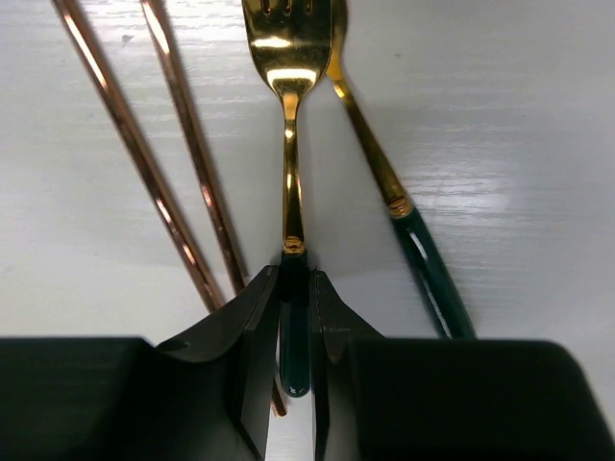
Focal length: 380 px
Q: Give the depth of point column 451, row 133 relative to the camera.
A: 12.0 cm
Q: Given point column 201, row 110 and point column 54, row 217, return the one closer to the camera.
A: point column 201, row 110
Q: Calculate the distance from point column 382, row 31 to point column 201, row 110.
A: 5.9 cm
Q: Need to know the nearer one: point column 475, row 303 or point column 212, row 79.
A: point column 212, row 79
